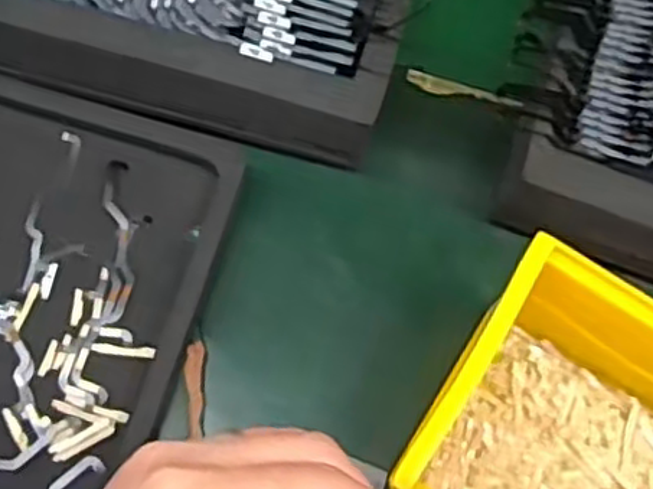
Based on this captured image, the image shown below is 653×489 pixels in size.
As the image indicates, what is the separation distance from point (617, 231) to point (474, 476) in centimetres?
11.4

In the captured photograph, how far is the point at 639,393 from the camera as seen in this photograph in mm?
380

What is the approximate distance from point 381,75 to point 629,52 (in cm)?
10.1

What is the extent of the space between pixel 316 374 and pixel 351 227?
6.9 centimetres

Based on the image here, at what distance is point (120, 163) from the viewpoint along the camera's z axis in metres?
0.380

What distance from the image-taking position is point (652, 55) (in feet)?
1.226

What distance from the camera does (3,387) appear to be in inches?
13.62

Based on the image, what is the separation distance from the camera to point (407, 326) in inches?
15.32

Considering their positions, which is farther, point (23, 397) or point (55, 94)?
point (55, 94)

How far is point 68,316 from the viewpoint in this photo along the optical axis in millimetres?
357

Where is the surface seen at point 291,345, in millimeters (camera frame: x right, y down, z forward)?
(-16, 45, 381)

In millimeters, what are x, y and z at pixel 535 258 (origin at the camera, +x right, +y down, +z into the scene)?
(73, 5, 320)

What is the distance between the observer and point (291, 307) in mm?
385

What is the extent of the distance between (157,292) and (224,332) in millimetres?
35

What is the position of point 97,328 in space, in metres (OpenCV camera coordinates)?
(-0.097, 0.035, 0.356)

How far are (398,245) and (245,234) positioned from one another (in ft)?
0.227

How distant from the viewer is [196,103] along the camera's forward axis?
37.3 cm

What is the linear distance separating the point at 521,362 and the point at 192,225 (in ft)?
0.493

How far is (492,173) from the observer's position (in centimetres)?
40.7
